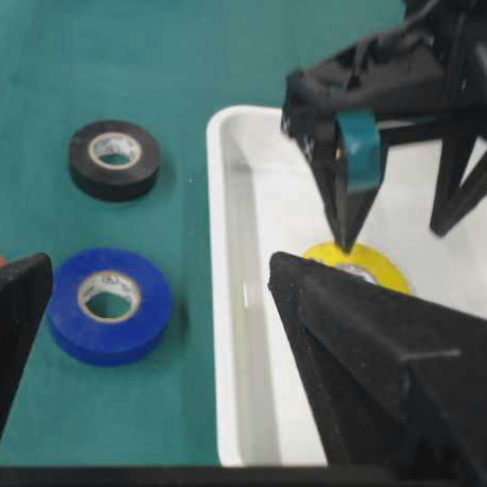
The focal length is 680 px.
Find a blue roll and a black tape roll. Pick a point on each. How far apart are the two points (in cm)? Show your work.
Blue roll: at (100, 341), depth ≈ 38.2 cm
Black tape roll: at (100, 143), depth ≈ 49.0 cm
Offset in the image plane ≈ 12.7 cm
Depth offset = 49.0 - 38.2 = 10.8 cm
Total distance = sqrt(offset in the image plane^2 + depth offset^2) = sqrt(12.7^2 + 10.8^2) = 16.7 cm
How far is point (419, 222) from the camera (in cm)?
50.2
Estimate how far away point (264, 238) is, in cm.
47.0
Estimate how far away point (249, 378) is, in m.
0.397
